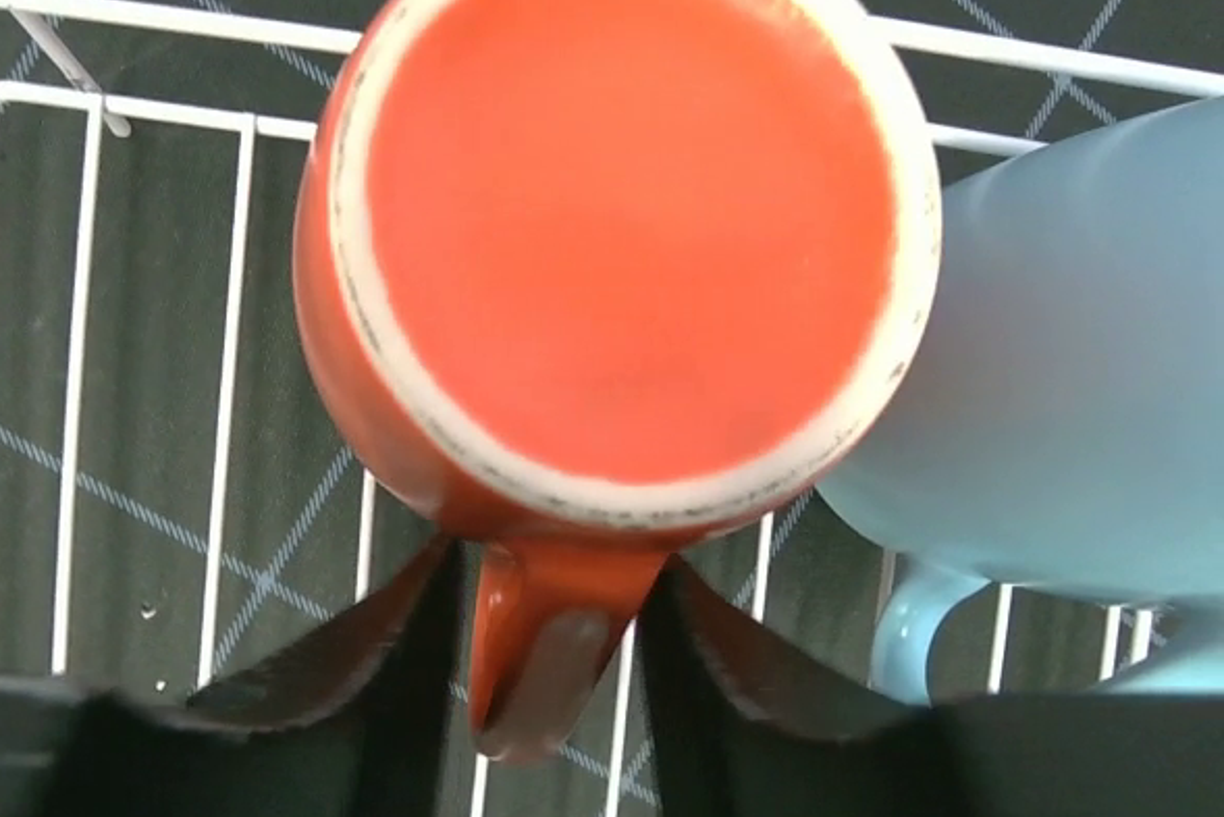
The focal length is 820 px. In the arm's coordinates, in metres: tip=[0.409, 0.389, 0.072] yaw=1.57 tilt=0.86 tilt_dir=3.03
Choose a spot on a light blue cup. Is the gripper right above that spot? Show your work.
Light blue cup: at (1079, 371)
Going straight down, the gripper lands at: (547, 550)
Error right in the image ≈ 0.063 m
Error up in the image ≈ 0.030 m
Image right, in the arm's axes = (cos(yaw), sin(yaw)) = (cos(1.57), sin(1.57)) = (0.001, 1.000)
Image up, in the arm's axes = (-sin(yaw), cos(yaw)) = (-1.000, 0.001)
Move = error right · image right + error up · image up = 0.063 · (0.001, 1.000) + 0.030 · (-1.000, 0.001) = (-0.030, 0.063) m
New position = tip + move = (0.409, 0.389) + (-0.030, 0.063) = (0.379, 0.452) m
Length of the move = √((-0.030)² + 0.063²) = 0.070 m
Lined up (within 0.02 m)? 0.070 ≥ 0.02, so no
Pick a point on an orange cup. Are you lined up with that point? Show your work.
Orange cup: at (622, 227)
Going straight down, the gripper lands at: (547, 550)
Error right in the image ≈ 0.000 m
Error up in the image ≈ 0.042 m
Image right, in the arm's axes = (cos(yaw), sin(yaw)) = (cos(1.57), sin(1.57)) = (0.001, 1.000)
Image up, in the arm's axes = (-sin(yaw), cos(yaw)) = (-1.000, 0.001)
Move = error right · image right + error up · image up = 0.000 · (0.001, 1.000) + 0.042 · (-1.000, 0.001) = (-0.042, 0.000) m
New position = tip + move = (0.409, 0.389) + (-0.042, 0.000) = (0.367, 0.389) m
Length of the move = √((-0.042)² + 0.000²) = 0.042 m
Lined up (within 0.02 m)? 0.042 ≥ 0.02, so no
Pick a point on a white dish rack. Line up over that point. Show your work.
White dish rack: at (104, 9)
Going straight down, the gripper lands at: (547, 550)
Error right in the image ≈ -0.073 m
Error up in the image ≈ 0.090 m
Image right, in the arm's axes = (cos(yaw), sin(yaw)) = (cos(1.57), sin(1.57)) = (0.001, 1.000)
Image up, in the arm's axes = (-sin(yaw), cos(yaw)) = (-1.000, 0.001)
Move = error right · image right + error up · image up = -0.073 · (0.001, 1.000) + 0.090 · (-1.000, 0.001) = (-0.090, -0.073) m
New position = tip + move = (0.409, 0.389) + (-0.090, -0.073) = (0.319, 0.316) m
Length of the move = √((-0.090)² + (-0.073)²) = 0.116 m
Already lined up (within 0.02 m)? 0.116 ≥ 0.02, so no
